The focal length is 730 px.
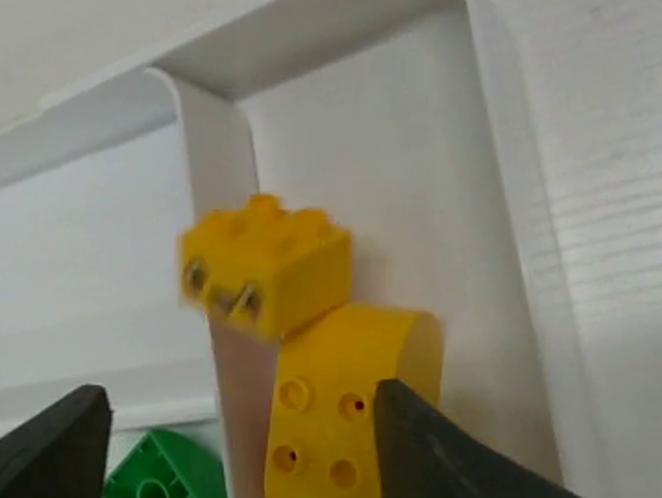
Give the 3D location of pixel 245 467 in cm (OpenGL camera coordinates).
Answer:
(-2.3, -5.8, -19.1)

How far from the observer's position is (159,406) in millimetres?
242

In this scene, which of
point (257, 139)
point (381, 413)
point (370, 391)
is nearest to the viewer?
point (381, 413)

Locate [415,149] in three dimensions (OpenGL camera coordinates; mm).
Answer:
(23, 28, -213)

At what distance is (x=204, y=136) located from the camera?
211 mm

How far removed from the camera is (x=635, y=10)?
0.636 ft

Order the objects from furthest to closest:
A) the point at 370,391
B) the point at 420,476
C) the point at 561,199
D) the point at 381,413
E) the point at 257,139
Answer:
1. the point at 257,139
2. the point at 561,199
3. the point at 370,391
4. the point at 381,413
5. the point at 420,476

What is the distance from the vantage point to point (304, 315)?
18.0 centimetres

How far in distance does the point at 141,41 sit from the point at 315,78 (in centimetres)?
7.5

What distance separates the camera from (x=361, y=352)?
17.5 centimetres

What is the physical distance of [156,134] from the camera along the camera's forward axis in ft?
0.83

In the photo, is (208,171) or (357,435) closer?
(357,435)

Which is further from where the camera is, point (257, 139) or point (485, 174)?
point (257, 139)

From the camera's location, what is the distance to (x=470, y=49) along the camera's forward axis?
20.8 centimetres

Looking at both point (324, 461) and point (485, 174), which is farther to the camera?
point (485, 174)

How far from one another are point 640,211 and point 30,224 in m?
0.21

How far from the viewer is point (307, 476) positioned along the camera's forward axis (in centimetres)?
17.8

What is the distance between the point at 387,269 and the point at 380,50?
0.06 metres

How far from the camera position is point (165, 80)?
0.680 feet

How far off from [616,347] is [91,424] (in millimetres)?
130

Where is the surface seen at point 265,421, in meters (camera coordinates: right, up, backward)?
(-0.018, -0.048, -0.200)

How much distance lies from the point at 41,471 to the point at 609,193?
0.15 m

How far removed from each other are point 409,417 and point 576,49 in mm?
123
